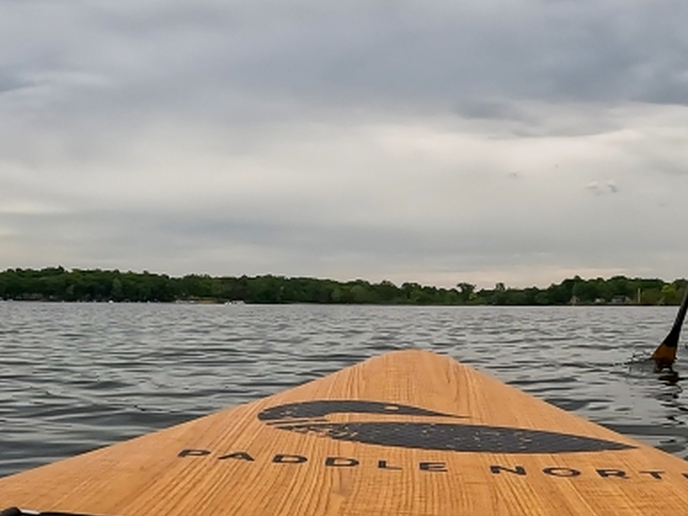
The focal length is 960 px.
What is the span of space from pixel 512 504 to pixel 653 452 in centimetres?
77

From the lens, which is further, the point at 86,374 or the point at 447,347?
the point at 447,347

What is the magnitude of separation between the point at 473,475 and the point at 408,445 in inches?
15.3

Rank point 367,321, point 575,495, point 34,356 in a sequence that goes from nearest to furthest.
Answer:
point 575,495
point 34,356
point 367,321

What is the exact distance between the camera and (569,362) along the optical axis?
7.64 metres

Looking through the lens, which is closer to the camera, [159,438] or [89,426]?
[159,438]

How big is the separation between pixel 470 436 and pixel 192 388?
413 centimetres

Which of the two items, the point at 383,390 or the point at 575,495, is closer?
the point at 575,495

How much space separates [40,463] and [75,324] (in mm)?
16948

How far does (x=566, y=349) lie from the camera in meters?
9.42

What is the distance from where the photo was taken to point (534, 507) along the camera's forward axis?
1.69 meters

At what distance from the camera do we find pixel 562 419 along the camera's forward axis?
285 centimetres

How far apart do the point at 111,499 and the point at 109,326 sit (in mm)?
17975

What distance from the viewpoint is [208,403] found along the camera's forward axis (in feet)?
18.1

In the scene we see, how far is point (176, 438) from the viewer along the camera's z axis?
2.42 meters

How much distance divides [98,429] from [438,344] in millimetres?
7081

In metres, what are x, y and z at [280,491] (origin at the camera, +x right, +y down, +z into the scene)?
(-0.11, 0.44, 1.82)

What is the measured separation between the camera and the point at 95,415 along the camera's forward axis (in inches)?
200

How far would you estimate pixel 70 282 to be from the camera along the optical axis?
6681 centimetres

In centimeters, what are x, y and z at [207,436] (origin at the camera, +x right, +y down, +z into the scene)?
(-33, 44, 244)

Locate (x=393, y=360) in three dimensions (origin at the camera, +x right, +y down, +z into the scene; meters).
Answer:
(0.23, 0.46, 4.36)

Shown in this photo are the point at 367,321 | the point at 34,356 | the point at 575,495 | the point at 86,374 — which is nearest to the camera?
the point at 575,495

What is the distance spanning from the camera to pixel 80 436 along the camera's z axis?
14.3 feet
